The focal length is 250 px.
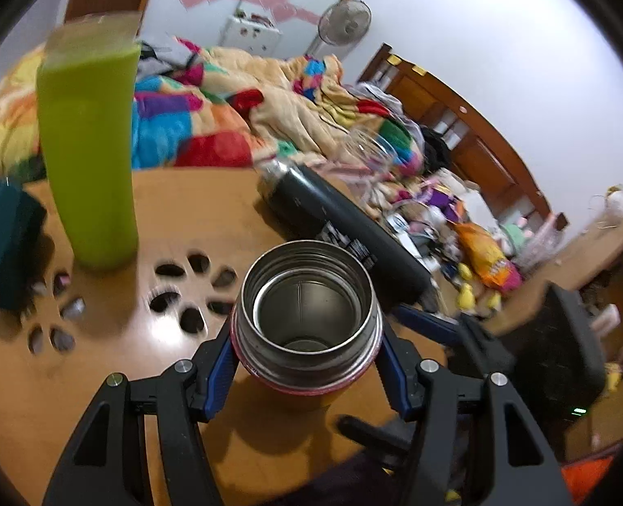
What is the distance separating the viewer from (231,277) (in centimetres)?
21.4

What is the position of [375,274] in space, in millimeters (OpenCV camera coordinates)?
(64, 21, 243)

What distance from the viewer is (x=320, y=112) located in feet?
2.436

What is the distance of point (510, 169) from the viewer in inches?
33.96

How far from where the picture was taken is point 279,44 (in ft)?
5.065

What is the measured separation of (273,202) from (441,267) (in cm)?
77.5

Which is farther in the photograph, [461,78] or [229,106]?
[461,78]

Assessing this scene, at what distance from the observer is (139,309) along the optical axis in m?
0.157

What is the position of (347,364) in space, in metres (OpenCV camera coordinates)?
(0.013, 0.041, 0.084)

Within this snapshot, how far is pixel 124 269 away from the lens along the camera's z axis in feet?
0.547

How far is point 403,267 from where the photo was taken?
240 mm

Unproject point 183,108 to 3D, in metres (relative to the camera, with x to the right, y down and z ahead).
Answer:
(-0.246, -0.279, 0.379)

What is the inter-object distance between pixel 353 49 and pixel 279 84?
1.274 metres

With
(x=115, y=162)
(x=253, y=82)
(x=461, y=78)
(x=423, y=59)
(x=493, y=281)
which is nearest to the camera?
(x=115, y=162)

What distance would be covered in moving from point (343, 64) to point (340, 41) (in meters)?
0.250

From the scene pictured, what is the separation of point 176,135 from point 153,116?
0.210 ft

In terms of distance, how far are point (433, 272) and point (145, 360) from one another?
2.283 feet

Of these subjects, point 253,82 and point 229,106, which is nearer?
point 229,106

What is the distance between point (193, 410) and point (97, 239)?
142 millimetres

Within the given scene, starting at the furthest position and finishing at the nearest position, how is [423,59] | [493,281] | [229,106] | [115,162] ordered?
[423,59]
[493,281]
[229,106]
[115,162]

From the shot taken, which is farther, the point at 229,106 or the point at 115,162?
the point at 229,106

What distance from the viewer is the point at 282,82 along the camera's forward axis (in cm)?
78.6

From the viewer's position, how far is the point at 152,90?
390 millimetres
